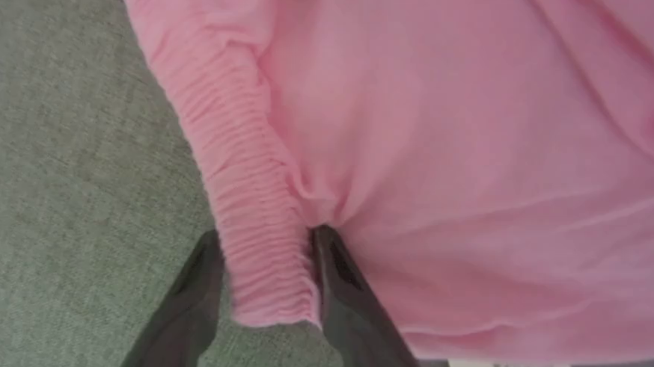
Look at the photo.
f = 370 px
the point at (72, 243) depth from viewpoint: 0.105 meters.
spatial distance the point at (46, 341) to the point at (69, 25): 0.102 meters.
the point at (46, 341) distance from viewpoint: 0.107 meters.
the point at (170, 247) distance to camera: 0.100 meters.
the point at (15, 276) distance from the point at (233, 366): 0.080 meters.
camera range to the point at (112, 236): 0.102 meters.
